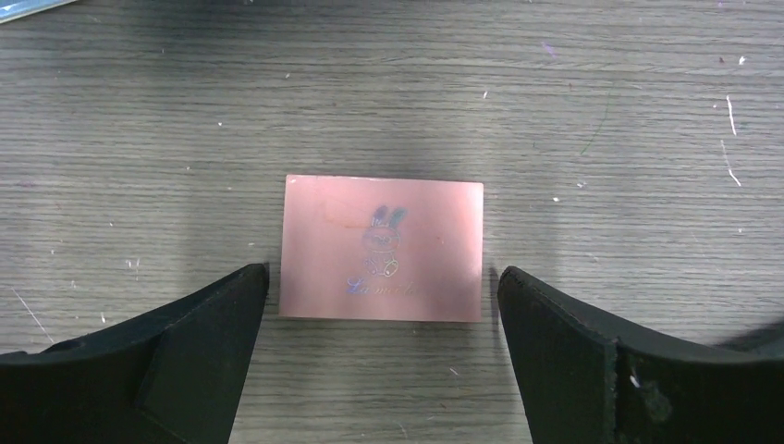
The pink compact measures 5.3 cm across.
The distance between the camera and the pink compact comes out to 15.1 cm.
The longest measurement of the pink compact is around 7.5 cm.
